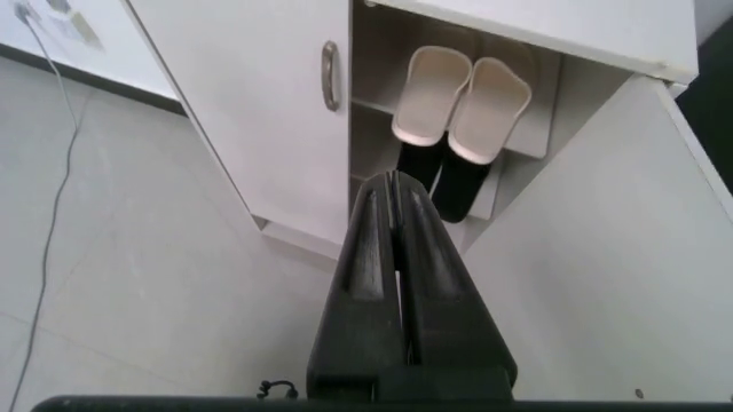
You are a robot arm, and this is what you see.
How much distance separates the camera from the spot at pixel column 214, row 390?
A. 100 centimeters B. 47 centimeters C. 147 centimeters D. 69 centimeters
A.
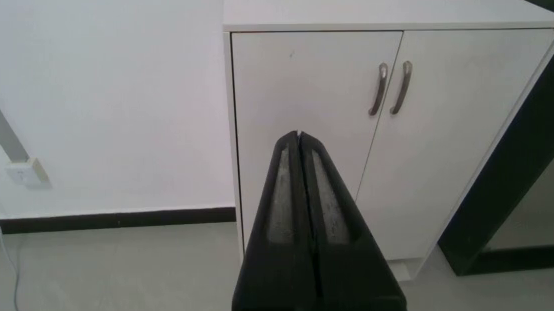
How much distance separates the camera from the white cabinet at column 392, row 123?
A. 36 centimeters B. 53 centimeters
B.
